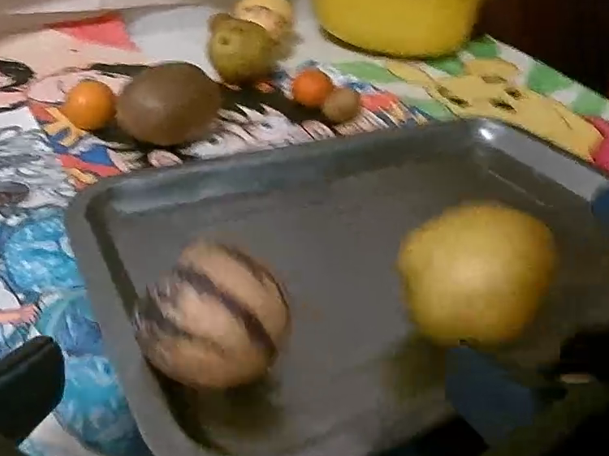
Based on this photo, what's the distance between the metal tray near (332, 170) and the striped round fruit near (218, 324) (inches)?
7.6 inches.
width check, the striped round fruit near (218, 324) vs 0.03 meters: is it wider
Yes.
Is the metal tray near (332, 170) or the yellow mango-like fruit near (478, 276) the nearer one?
The yellow mango-like fruit.
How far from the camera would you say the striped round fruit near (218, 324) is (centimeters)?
18.0 centimeters.
